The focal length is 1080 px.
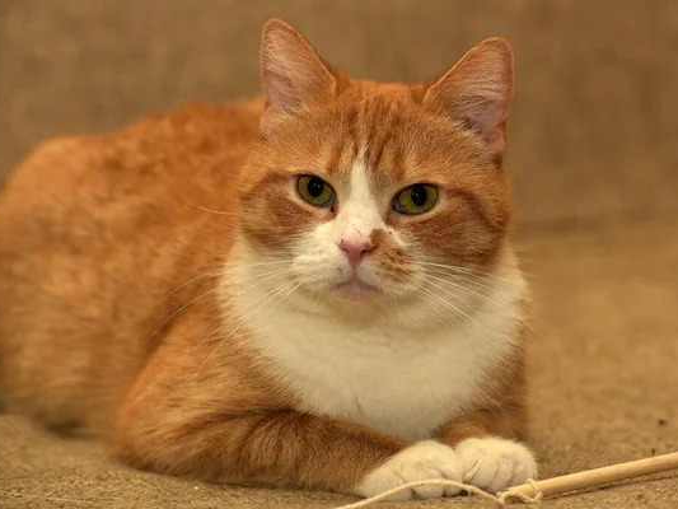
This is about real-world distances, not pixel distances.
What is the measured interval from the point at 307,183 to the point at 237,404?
0.51 meters

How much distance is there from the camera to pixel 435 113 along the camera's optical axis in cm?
242

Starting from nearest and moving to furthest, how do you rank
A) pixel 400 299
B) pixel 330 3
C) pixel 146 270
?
pixel 400 299 < pixel 146 270 < pixel 330 3

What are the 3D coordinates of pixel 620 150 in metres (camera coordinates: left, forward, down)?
(-1.34, 5.19, -0.50)

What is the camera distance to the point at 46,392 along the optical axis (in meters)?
3.03

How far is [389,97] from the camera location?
8.00 feet

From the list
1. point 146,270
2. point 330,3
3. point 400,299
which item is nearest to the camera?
point 400,299

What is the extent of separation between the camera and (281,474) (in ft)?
7.47

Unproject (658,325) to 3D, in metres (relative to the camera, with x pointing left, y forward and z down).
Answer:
(-1.10, 3.76, 0.24)

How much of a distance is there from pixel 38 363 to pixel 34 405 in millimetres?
120

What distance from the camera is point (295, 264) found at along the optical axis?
224 cm

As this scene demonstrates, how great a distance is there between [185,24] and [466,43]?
1288 mm

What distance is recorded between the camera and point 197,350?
2.50m

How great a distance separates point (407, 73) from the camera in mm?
4891

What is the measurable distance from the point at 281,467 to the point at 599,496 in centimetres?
65

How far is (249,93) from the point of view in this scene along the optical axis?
4.82m

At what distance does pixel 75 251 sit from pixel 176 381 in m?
0.78

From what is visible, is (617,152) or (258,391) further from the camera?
(617,152)

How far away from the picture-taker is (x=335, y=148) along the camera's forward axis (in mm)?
2315

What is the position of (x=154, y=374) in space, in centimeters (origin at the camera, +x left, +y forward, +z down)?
(43, 254, 28)

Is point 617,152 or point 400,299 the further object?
point 617,152

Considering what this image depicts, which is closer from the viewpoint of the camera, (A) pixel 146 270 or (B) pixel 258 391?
(B) pixel 258 391

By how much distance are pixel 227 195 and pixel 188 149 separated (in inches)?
15.5
